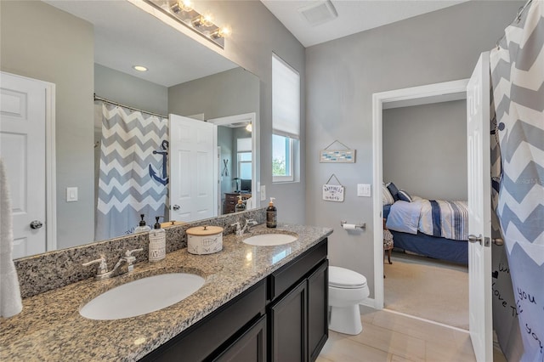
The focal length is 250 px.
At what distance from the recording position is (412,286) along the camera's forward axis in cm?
281

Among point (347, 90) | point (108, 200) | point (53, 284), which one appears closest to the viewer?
point (53, 284)

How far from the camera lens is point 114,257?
100 centimetres

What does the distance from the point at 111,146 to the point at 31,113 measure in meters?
0.29

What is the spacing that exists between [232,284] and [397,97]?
2.26m

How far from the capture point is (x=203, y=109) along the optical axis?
1552mm

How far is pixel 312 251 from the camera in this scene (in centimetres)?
152

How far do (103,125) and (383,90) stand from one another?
7.55 ft

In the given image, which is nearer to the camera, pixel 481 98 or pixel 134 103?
pixel 134 103

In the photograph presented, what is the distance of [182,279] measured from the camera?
102 cm

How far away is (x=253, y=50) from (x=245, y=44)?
110 millimetres

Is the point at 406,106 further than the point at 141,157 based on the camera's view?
Yes

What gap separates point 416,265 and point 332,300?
7.02ft

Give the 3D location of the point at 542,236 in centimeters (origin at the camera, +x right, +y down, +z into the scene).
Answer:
(131, 27, 118)

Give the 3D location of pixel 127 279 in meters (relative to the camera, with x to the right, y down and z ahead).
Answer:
(-0.54, 0.37, 0.91)

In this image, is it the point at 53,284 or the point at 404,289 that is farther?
the point at 404,289

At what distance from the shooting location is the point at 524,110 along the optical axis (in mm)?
1255

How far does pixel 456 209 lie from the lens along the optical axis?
342cm

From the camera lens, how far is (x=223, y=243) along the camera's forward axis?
1406 mm

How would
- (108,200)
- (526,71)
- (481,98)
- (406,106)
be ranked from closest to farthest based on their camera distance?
(108,200) < (526,71) < (481,98) < (406,106)

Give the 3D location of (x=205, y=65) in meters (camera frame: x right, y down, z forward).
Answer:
(-0.42, -0.74, 1.56)

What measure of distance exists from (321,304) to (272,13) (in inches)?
94.7

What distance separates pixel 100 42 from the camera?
3.38ft
